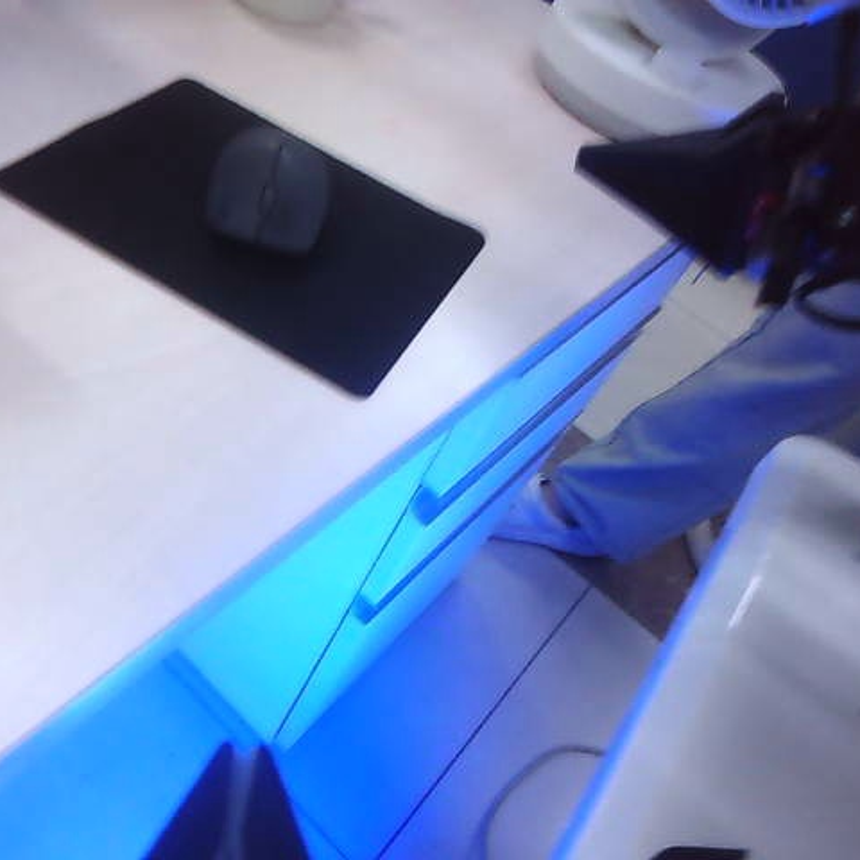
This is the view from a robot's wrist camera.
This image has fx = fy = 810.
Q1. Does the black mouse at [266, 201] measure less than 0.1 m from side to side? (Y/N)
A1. Y

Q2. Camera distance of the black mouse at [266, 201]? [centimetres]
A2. 40.8 cm

